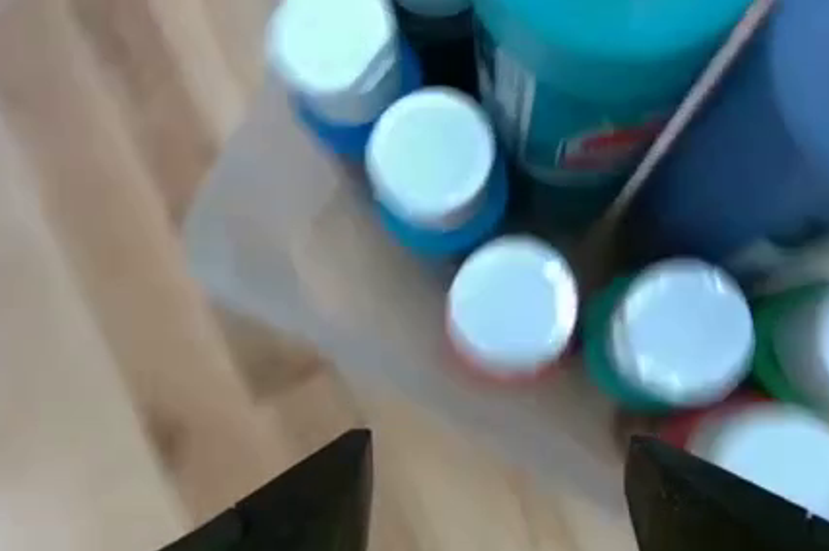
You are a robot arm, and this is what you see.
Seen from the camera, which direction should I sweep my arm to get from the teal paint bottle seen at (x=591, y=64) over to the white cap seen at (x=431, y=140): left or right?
left
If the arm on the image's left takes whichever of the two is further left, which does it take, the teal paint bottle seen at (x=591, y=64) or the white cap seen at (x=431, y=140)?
the white cap
